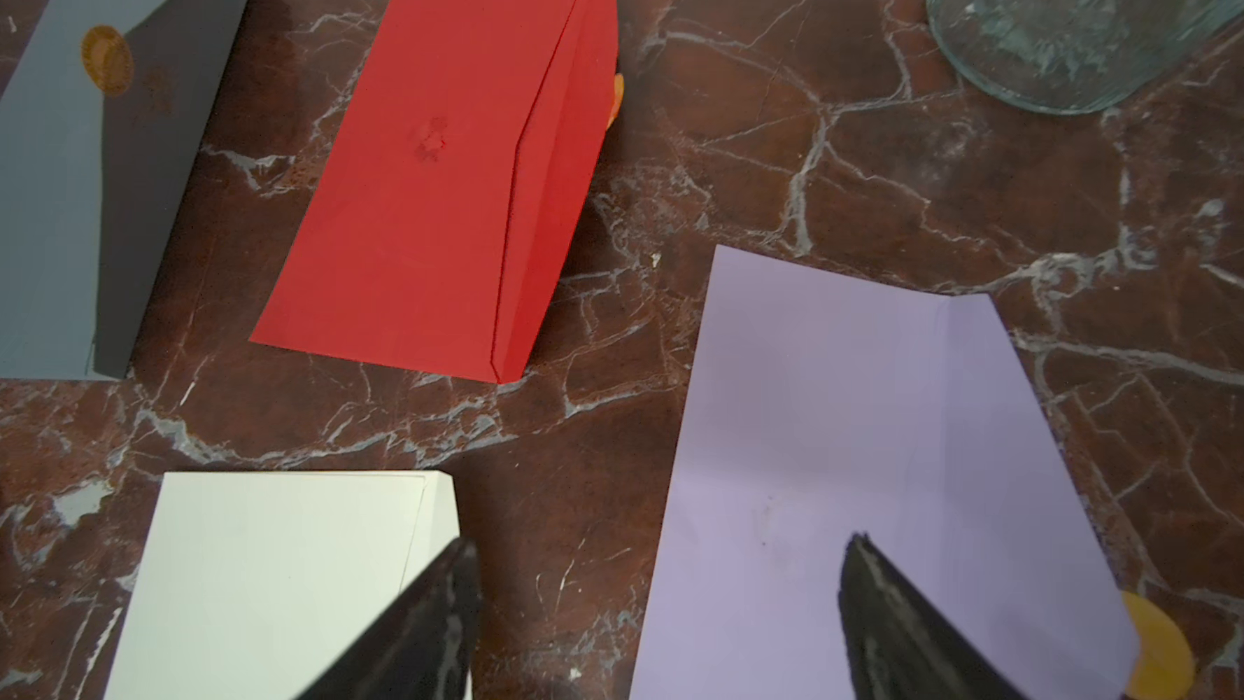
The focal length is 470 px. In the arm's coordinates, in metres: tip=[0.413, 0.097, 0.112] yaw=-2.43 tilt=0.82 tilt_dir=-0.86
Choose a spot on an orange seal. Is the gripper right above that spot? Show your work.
Orange seal: at (1156, 651)
Spot straight below the gripper: (656, 515)
Gap right in the picture ≈ 0.195 m
Gap up in the picture ≈ -0.042 m
Picture right, in the arm's axes = (cos(yaw), sin(yaw)) = (cos(-2.43), sin(-2.43)) = (-0.757, -0.653)
Picture up, in the arm's axes = (-sin(yaw), cos(yaw)) = (0.653, -0.757)
Move = gap right × picture right + gap up × picture up = 0.195 × (-0.757, -0.653) + (-0.042) × (0.653, -0.757) = (-0.175, -0.096) m
Target = tip + move = (0.413, 0.097) + (-0.175, -0.096) = (0.238, 0.001) m
Length of the move = √((-0.175)² + (-0.096)²) = 0.200 m
Lined up (within 0.02 m)? 0.200 ≥ 0.02, so no
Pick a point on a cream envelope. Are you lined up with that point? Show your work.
Cream envelope: at (291, 577)
Spot straight below the gripper: (656, 515)
Gap right in the picture ≈ -0.143 m
Gap up in the picture ≈ -0.022 m
Picture right, in the arm's axes = (cos(yaw), sin(yaw)) = (cos(-2.43), sin(-2.43)) = (-0.757, -0.653)
Picture up, in the arm's axes = (-sin(yaw), cos(yaw)) = (0.653, -0.757)
Move = gap right × picture right + gap up × picture up = -0.143 × (-0.757, -0.653) + (-0.022) × (0.653, -0.757) = (0.094, 0.110) m
Target = tip + move = (0.413, 0.097) + (0.094, 0.110) = (0.507, 0.207) m
Length of the move = √(0.094² + 0.110²) = 0.145 m
Lined up (within 0.02 m)? 0.145 ≥ 0.02, so no
